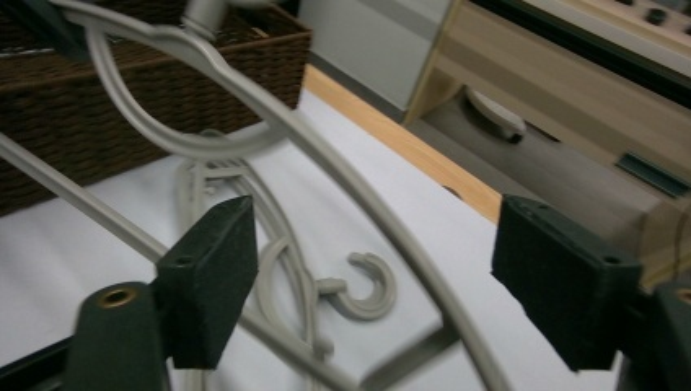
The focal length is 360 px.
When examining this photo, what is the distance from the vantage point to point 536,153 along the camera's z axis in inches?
72.49

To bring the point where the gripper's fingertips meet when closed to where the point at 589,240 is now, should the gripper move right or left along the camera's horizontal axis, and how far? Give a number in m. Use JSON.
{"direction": "right", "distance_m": 0.043}

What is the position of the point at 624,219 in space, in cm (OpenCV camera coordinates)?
(129.8, 11.1, 162.8)

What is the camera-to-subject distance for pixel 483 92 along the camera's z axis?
4.730 ft

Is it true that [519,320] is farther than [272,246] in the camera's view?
Yes

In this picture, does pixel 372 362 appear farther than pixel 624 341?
Yes

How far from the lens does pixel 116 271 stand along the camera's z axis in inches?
11.99

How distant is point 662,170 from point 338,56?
1.371 metres

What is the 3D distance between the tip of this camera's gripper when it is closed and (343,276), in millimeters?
255

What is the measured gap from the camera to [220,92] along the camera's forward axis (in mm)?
403

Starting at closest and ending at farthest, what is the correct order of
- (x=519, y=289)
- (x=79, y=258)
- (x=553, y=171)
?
1. (x=519, y=289)
2. (x=79, y=258)
3. (x=553, y=171)

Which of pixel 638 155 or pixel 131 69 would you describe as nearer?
pixel 131 69

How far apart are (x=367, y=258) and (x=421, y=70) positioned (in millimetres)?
1340

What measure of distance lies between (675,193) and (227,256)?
5.122 ft

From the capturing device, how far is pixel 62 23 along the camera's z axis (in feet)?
0.562

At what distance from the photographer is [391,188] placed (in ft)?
1.520

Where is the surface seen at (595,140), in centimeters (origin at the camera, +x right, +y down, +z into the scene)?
(89.3, -19.4, 125.1)

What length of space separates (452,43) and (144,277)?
1.446 meters

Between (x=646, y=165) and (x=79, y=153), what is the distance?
5.003 feet

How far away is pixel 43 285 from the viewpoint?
0.926 ft

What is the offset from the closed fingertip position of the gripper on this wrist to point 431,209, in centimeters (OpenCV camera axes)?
(10.2, 1.1, 34.1)

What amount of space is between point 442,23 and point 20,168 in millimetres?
1429

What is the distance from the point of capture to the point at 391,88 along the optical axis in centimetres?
164.7

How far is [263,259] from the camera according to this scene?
0.333 m

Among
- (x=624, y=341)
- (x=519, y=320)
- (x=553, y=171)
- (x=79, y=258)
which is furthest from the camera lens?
(x=553, y=171)

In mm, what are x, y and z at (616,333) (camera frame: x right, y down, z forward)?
(54, 27, 69)

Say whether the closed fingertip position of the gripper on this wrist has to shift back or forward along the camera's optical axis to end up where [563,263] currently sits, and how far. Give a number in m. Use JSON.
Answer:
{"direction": "back", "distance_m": 0.038}
